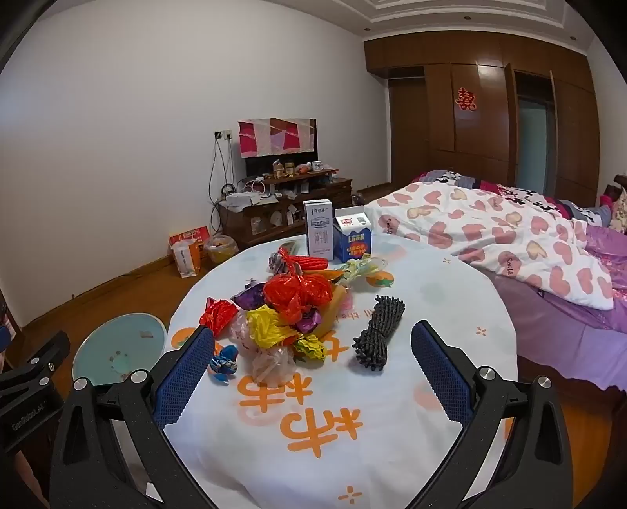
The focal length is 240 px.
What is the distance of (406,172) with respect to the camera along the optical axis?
3.891m

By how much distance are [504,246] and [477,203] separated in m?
0.447

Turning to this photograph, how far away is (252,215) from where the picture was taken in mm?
1935

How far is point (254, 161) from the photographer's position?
2111mm

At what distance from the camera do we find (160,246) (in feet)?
6.074

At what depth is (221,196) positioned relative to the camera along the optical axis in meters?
2.138

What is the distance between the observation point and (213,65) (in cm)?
159.9

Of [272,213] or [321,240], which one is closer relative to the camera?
[321,240]

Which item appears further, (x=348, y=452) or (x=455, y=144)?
(x=455, y=144)

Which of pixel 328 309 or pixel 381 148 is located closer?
pixel 328 309

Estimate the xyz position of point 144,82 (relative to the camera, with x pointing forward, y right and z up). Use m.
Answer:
(1.243, -1.371, 1.444)

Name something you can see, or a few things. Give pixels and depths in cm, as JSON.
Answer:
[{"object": "bed", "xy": [509, 242], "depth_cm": 70.7}, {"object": "blue carton", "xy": [352, 239], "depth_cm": 50.5}, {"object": "white milk carton", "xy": [319, 229], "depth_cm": 50.1}, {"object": "TV cabinet", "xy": [282, 207], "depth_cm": 215.3}, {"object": "small blue wrapper", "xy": [224, 362], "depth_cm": 25.3}, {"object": "round table", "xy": [392, 411], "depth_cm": 20.2}]

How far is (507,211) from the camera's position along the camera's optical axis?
94.1 centimetres

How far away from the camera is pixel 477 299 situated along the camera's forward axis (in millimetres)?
346

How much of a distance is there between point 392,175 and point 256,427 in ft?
15.232

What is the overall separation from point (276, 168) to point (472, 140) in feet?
8.797

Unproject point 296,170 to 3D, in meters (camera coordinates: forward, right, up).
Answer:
(2.248, -0.128, 0.845)

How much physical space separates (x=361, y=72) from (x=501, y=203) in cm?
330.2
